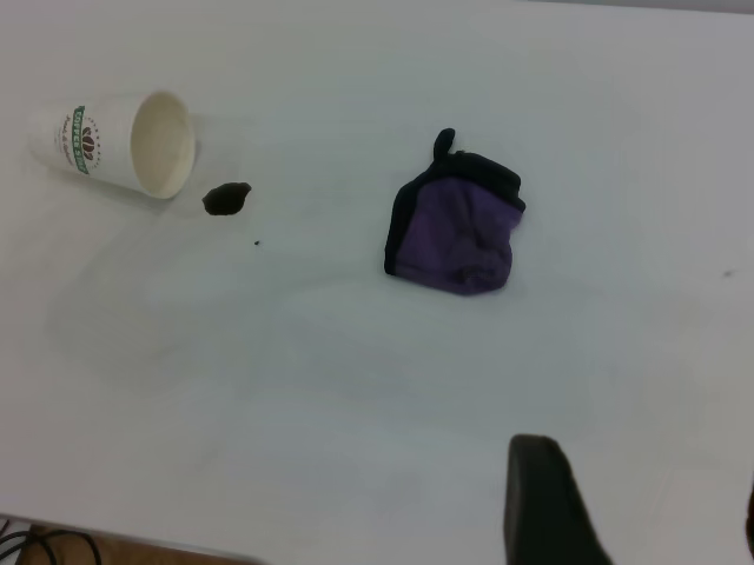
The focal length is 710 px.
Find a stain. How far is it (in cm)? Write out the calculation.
Location: (226, 198)
Opposite edges: (203, 202), (246, 196)
Span in pixels = sqrt((246 - 203)^2 + (202 - 196)^2) = 43 px
Real span: about 3.7 cm
Depth = focal length * real span / span in pixels = 710 * 3.7 / 43 = 61.1 cm
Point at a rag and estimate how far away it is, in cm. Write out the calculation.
Location: (457, 230)
Opposite edges: (394, 198), (516, 226)
Span in pixels = sqrt((516 - 394)^2 + (226 - 198)^2) = 125 px
Real span: about 10.2 cm
Depth = focal length * real span / span in pixels = 710 * 10.2 / 125 = 57.9 cm
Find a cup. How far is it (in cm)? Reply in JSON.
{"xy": [119, 141], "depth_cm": 56.2}
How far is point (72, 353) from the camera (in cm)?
54.3
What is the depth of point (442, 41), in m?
0.709
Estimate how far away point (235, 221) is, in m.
0.602
